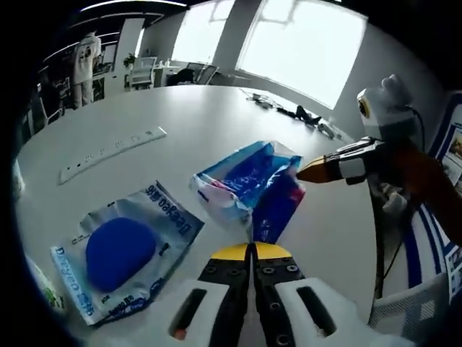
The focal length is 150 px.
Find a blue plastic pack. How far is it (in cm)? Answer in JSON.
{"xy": [249, 191], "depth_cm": 14.5}
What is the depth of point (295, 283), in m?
0.058
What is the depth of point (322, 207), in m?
0.294
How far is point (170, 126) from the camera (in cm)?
36.2
